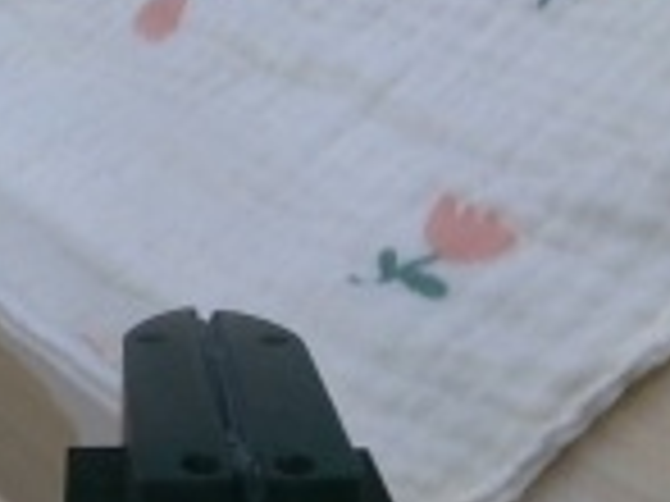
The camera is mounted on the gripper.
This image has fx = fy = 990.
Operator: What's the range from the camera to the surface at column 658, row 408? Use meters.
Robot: 0.154
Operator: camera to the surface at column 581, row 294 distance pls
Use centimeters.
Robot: 16.7
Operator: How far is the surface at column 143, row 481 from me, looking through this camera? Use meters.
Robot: 0.076
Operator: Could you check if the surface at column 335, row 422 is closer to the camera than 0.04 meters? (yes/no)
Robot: no
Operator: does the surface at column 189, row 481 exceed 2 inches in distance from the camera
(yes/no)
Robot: yes
